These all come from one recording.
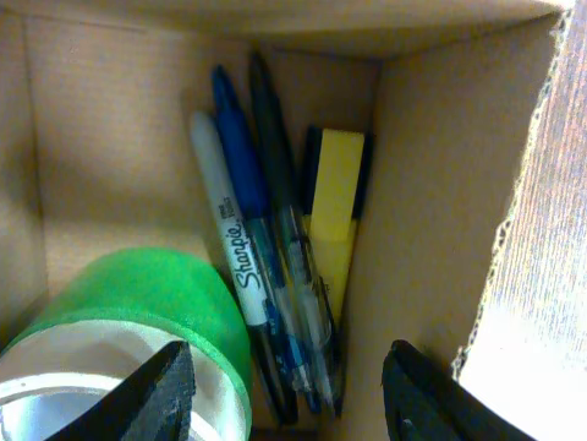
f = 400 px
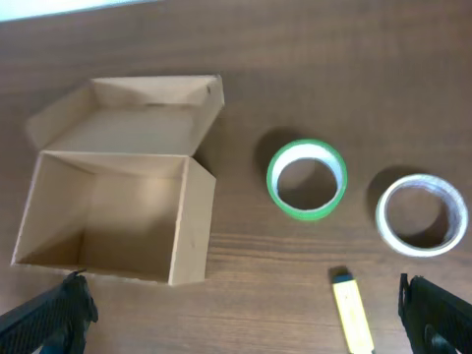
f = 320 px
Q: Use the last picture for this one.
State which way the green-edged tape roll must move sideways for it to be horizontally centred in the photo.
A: left
